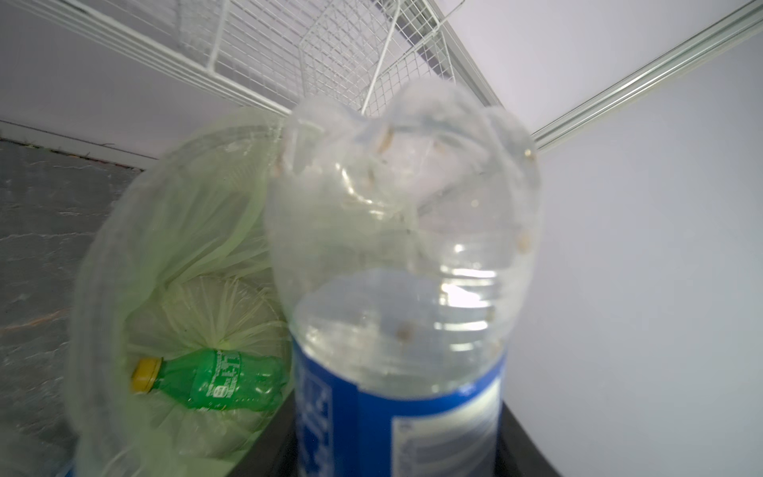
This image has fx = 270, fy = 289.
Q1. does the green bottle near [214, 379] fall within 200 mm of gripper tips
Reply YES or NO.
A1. NO

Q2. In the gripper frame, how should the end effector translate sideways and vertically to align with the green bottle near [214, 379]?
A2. left by 189 mm; down by 180 mm

